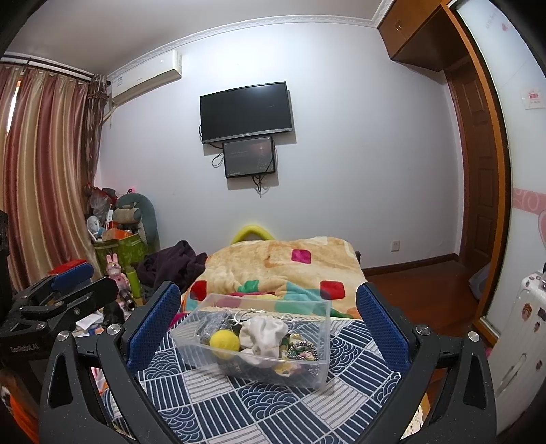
Need to know the nearer one: point (321, 91) or the patterned cloth located at (238, 402).
The patterned cloth located at (238, 402)

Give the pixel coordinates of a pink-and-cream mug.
Not visible

What's the z-distance of the ball from the camera? Roughly is fine. Write numbers in words.
One foot

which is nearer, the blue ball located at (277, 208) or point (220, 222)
Blue ball not found

